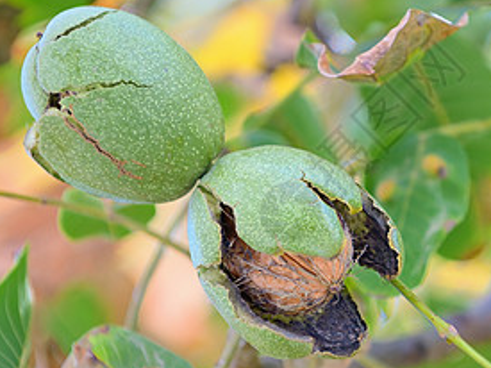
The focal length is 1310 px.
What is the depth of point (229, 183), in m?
0.270
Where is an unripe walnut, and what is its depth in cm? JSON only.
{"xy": [288, 249], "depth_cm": 26.2}
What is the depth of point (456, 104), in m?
0.362
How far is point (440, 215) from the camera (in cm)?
33.2
